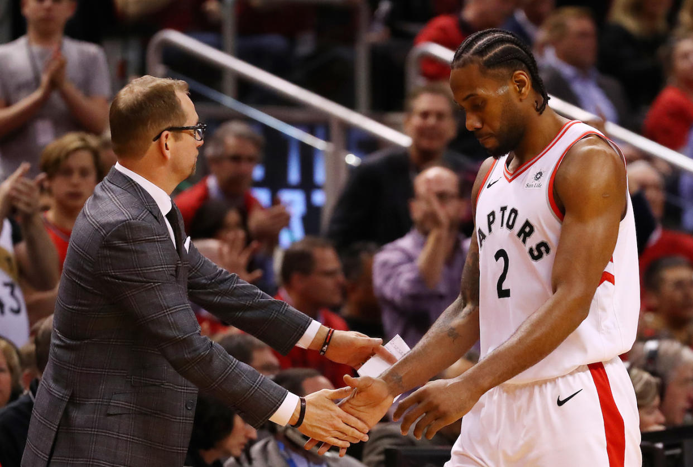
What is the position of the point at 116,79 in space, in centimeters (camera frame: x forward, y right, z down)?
(1609, -170, -114)

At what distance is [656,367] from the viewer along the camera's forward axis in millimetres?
12484

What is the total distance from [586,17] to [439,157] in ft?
10.8

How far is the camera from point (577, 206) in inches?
278

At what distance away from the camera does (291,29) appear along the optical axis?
18.6m

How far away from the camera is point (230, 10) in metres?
17.9

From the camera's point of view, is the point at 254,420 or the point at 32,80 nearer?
the point at 254,420

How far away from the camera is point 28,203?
1152 cm

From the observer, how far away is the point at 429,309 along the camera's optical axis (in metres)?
13.2

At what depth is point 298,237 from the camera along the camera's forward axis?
16.6 m

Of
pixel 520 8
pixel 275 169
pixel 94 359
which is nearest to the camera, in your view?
pixel 94 359

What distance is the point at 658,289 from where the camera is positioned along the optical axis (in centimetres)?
1546

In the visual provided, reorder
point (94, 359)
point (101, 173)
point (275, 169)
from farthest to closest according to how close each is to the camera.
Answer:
point (275, 169), point (101, 173), point (94, 359)

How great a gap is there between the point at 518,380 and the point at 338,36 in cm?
1152

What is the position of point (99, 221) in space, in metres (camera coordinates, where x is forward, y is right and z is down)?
(7.00, -0.79, -0.04)

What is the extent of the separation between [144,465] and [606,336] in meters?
1.58

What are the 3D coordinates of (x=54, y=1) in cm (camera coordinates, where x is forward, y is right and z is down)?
(1361, -183, -145)

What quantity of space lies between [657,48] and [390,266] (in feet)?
30.4

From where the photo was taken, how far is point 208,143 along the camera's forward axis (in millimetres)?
15219

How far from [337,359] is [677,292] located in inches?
282

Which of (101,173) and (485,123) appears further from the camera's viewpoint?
(101,173)

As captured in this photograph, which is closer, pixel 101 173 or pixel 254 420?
pixel 254 420

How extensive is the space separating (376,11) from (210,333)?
9.45 meters
